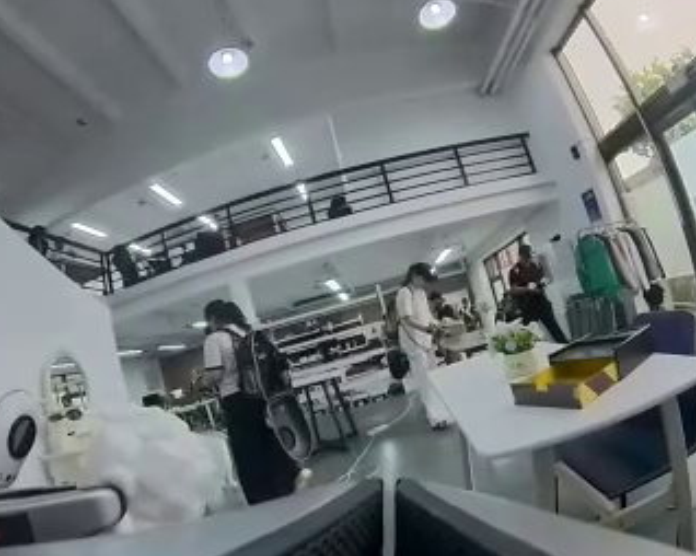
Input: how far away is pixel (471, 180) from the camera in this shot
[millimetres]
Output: Around 5189 mm.
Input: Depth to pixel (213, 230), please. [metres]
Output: 5.628 m from the camera.
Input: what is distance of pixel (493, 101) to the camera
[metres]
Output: Estimated at 5.442 m.
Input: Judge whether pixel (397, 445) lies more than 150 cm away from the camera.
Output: yes
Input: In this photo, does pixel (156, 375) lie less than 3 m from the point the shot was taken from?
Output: no
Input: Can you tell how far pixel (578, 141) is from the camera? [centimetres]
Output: 386.1 cm from the camera.
